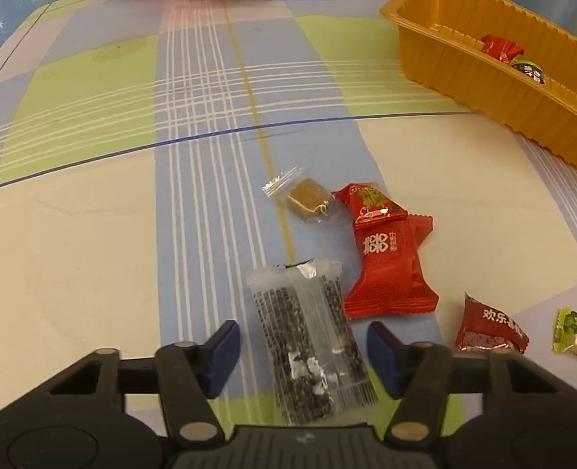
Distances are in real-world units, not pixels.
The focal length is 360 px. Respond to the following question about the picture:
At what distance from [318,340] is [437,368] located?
0.235 feet

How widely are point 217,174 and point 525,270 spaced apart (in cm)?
21.4

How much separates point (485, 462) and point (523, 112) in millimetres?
291

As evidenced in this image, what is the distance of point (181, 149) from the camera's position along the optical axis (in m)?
0.24

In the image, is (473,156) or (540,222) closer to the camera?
(540,222)

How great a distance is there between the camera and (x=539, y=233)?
0.712 ft

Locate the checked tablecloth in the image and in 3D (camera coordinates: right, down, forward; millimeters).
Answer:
(72, 249), at (-136, 9, 198)

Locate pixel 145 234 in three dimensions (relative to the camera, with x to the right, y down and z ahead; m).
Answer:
(-0.086, 0.000, 0.206)

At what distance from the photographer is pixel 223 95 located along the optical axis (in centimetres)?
27.1

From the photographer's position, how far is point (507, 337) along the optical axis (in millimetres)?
162

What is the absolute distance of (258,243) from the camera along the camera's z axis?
20.6cm

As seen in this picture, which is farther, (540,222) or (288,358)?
(540,222)

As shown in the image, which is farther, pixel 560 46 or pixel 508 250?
pixel 560 46

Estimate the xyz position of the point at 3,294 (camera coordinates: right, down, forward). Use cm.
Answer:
(-18.7, 3.7, 17.9)

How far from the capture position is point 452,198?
22.9 cm

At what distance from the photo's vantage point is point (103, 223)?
208mm

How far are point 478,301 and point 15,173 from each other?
1.124ft

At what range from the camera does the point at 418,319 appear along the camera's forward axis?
0.606 feet

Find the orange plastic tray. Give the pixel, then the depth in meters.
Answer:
[556,113], 0.217 meters
